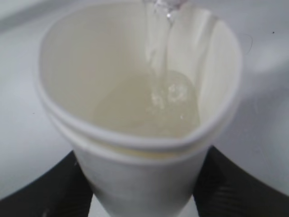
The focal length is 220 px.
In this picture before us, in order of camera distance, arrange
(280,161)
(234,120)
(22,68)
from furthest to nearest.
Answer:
(22,68), (234,120), (280,161)

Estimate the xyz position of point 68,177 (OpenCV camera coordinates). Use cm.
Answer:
(-2.6, 2.6, 7.5)

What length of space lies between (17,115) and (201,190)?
231mm

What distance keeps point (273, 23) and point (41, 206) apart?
264 millimetres

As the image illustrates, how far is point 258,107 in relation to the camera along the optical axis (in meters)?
0.187

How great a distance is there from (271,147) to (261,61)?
0.286 ft

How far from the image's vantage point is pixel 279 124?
17.5 cm

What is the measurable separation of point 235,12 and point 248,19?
20 millimetres

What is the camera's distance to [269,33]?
0.752 feet

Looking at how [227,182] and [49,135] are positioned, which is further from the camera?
[49,135]

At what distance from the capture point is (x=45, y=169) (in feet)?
0.674

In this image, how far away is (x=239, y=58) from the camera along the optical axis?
0.717ft

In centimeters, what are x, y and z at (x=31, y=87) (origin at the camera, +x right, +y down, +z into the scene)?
(-13.9, -1.5, 27.3)

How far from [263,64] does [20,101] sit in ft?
0.871

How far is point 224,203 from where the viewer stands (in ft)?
0.247

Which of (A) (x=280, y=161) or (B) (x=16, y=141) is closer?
(A) (x=280, y=161)

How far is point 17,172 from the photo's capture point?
210 mm

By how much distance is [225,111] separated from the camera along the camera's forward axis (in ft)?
0.612

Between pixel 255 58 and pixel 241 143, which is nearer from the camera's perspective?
pixel 241 143

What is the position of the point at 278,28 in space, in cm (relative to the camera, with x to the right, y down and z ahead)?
(13.7, -7.4, 23.0)

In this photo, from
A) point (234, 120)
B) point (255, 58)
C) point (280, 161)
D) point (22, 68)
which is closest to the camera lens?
point (280, 161)

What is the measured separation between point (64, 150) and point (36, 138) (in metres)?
0.040

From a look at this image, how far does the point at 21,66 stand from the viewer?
0.993 feet
